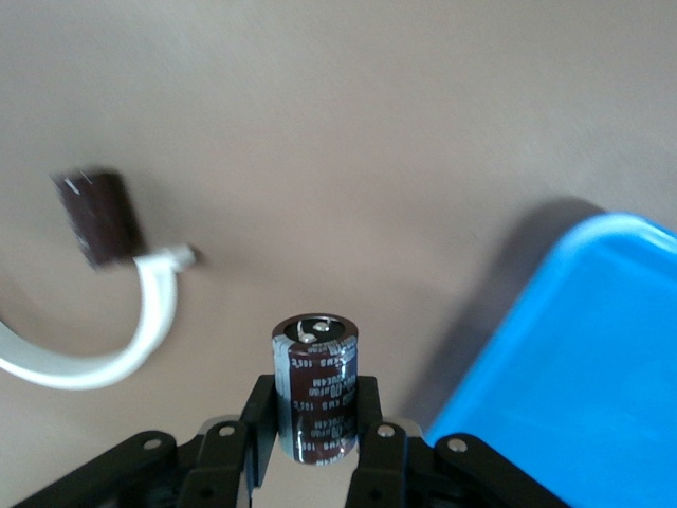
Seen from the camera, the electrolytic capacitor located at column 316, row 386 lies at a depth of 0.137 meters.
In terms of distance to the camera, between pixel column 428, row 387 and pixel column 541, row 170 the larger belongs to pixel column 428, row 387.
The distance from the camera to pixel column 96, row 111 is 0.258 meters.
The camera is separated from pixel column 463, row 107 by 0.245 meters.
Pixel column 580, row 51 appears at a camera distance of 0.232 meters.
The z-distance from the camera to pixel column 329, row 186 is 0.264 meters.
In camera coordinates, pixel column 159, row 375 has a depth of 0.319 meters.
The 3D distance between pixel column 96, row 111 and the electrolytic capacitor located at column 316, row 386 comes to 0.234 meters.
